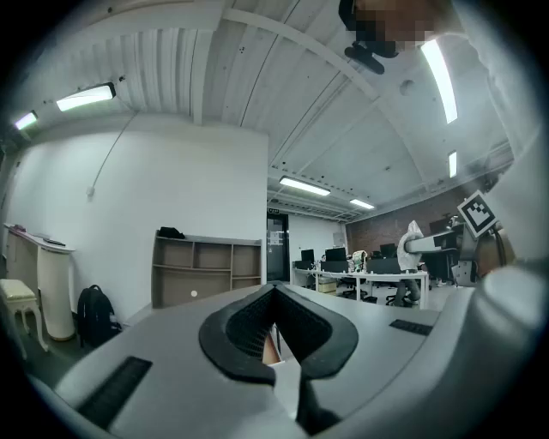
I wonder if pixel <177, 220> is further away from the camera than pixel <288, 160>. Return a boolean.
False
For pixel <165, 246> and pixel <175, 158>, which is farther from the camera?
Given pixel <165, 246> and pixel <175, 158>, the farther one from the lens is pixel <175, 158>.
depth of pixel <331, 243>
From the look of it, pixel <331, 243> is 198.5 inches from the camera.
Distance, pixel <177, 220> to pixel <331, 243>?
Between pixel <177, 220> and pixel <331, 243>, the distance is 208.4 inches.
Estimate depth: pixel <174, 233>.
Along the camera's viewing axis, pixel <174, 233> is 33.5 inches out.
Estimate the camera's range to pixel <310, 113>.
The camera's distance to pixel <310, 113> comes out to 54.0 inches.
